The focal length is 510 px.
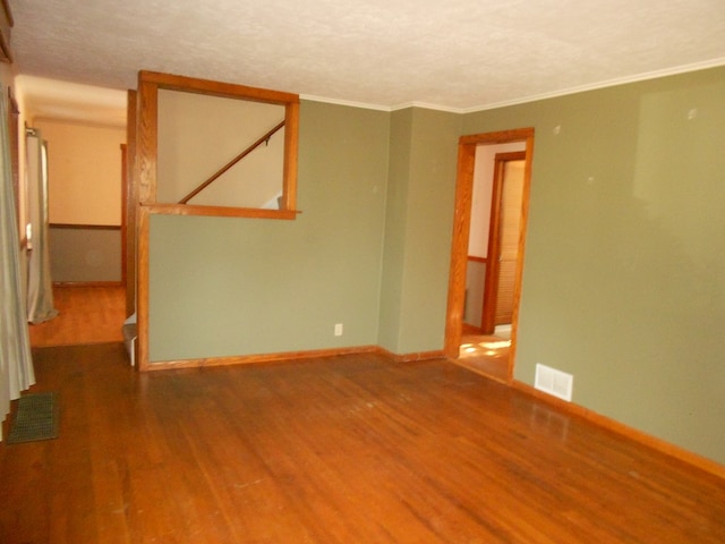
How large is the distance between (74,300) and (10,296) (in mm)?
4722

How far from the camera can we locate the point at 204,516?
2.30 m

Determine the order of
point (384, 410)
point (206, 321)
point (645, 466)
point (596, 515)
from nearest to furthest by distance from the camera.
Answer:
point (596, 515), point (645, 466), point (384, 410), point (206, 321)

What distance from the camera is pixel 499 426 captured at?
3.47 m

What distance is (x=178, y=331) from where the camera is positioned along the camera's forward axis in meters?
4.29

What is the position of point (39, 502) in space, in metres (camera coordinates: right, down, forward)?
(-1.47, 1.05, 2.34)

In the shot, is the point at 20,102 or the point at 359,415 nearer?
the point at 359,415

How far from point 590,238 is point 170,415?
313 cm

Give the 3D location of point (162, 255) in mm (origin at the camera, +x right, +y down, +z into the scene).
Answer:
(-1619, -133, 4164)

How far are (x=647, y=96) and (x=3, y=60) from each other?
387cm

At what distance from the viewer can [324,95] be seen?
4.51m

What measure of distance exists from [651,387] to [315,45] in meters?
2.98

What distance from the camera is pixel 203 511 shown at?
233 centimetres

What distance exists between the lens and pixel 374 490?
2.60 m

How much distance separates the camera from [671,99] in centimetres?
318

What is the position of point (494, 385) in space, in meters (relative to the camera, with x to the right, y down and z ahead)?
(1.11, 0.96, 4.32)

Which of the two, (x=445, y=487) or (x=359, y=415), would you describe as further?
(x=359, y=415)

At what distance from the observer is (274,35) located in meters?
2.91

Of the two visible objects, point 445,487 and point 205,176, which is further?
point 205,176

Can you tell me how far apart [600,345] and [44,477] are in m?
3.44

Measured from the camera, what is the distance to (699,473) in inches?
117

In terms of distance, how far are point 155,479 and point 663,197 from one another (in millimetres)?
3358

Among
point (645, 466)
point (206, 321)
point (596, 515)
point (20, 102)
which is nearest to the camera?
point (596, 515)
